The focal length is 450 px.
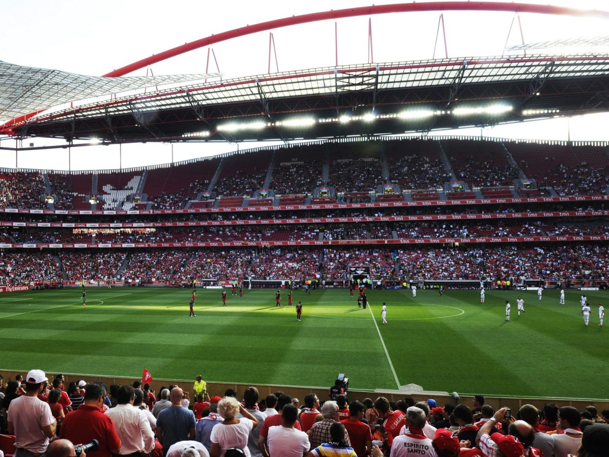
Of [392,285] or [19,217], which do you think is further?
[19,217]

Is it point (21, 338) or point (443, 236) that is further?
point (443, 236)

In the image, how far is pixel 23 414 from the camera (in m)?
5.58

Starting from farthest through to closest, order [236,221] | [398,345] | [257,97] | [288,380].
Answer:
[236,221], [257,97], [398,345], [288,380]

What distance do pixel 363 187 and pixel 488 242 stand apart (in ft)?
58.7

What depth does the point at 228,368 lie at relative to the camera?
16731 mm

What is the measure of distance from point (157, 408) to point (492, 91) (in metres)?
50.1

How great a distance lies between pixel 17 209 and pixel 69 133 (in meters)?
12.2

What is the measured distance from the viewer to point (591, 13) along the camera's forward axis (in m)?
41.2

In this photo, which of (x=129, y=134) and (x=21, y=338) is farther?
(x=129, y=134)

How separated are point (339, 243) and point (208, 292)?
700 inches

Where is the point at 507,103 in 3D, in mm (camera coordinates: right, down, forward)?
(24311, -14972, 52801)

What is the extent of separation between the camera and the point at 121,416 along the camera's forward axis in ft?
18.1

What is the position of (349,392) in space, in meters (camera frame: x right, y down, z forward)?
(1.23, 4.39, 12.00)

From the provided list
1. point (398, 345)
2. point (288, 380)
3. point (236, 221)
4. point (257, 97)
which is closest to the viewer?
point (288, 380)

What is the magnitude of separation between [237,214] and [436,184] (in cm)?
2742

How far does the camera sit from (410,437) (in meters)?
4.97

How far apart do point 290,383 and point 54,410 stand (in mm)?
8452

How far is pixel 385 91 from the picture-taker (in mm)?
49434

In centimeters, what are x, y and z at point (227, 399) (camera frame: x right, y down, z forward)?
(-90, 201, 534)

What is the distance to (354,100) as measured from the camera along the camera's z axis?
50.5m

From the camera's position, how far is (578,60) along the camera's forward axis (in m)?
40.0

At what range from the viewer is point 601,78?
45444 mm
